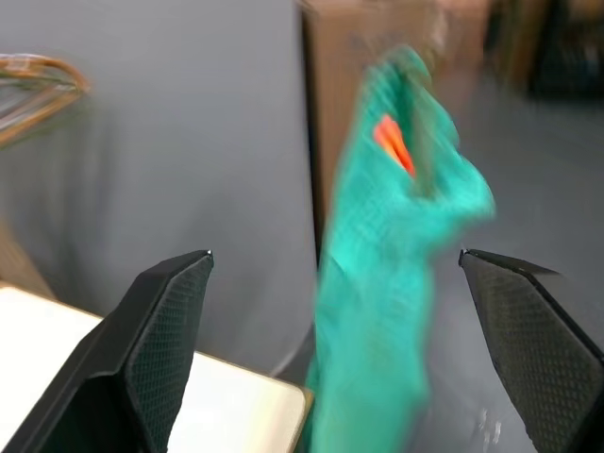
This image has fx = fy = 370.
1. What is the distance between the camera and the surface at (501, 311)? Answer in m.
Its depth is about 0.088 meters.
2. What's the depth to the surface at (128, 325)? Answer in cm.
The depth is 6.7 centimeters.
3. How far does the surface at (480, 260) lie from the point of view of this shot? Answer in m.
Its depth is about 0.098 meters.
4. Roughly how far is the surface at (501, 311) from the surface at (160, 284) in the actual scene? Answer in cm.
Straight line: 7.8 centimeters.
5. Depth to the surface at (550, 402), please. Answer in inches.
Roughly 2.7 inches.
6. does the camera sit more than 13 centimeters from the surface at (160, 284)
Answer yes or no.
No.
